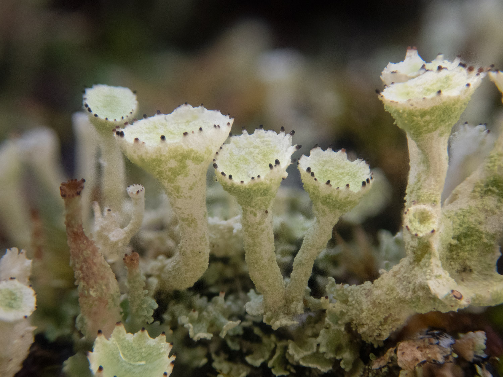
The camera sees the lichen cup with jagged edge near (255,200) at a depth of three centimetres.
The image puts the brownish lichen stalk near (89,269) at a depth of three centimetres.
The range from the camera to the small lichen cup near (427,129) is three centimetres.
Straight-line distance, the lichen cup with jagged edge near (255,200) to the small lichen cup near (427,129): one centimetre.
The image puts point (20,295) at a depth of three centimetres.
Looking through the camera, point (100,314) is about three centimetres away.
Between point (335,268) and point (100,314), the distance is two centimetres.
